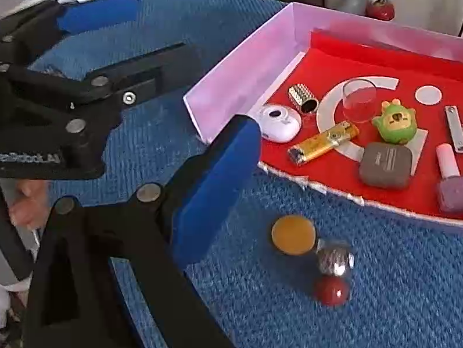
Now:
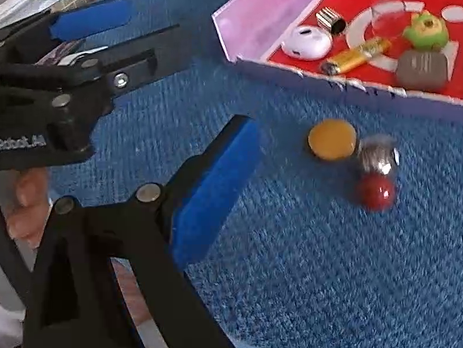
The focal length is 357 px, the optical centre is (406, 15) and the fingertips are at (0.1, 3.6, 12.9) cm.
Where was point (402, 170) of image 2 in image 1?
[357, 269]
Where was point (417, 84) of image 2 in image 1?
[379, 182]
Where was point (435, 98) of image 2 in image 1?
[391, 209]
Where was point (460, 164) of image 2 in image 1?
[411, 268]
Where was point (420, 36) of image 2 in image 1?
[387, 129]
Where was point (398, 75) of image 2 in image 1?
[362, 170]
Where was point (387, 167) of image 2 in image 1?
[341, 268]
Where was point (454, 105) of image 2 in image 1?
[410, 217]
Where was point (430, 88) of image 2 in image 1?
[391, 190]
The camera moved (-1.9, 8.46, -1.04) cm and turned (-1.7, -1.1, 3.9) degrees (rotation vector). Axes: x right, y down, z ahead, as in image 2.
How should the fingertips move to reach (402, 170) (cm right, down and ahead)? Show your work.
In image 1: (357, 269)
Lens distortion: too large to triangulate
Depth by eye: about 25.4 cm
Right of the camera: about -0.3 cm
Down from the camera: about 11.8 cm
Offset = (right, down, depth) - fingertips = (-0.3, 11.8, 25.4) - (0.1, 3.6, 12.9) = (-0.4, 8.2, 12.5) cm
Between the fingers? no
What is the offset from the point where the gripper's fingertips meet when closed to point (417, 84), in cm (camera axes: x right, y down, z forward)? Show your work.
In image 1: (379, 182)
Lens distortion: too large to triangulate
Depth by eye: about 32.1 cm
Right of the camera = (x - centre x) * depth / focal length = (417 - 406) * 32.1 / 357 = 1.0 cm
Down from the camera = (y - centre y) * depth / focal length = (84 - 15) * 32.1 / 357 = 6.2 cm
Offset = (right, down, depth) - fingertips = (1.0, 6.2, 32.1) - (0.1, 3.6, 12.9) = (0.9, 2.6, 19.2) cm
Between the fingers? no
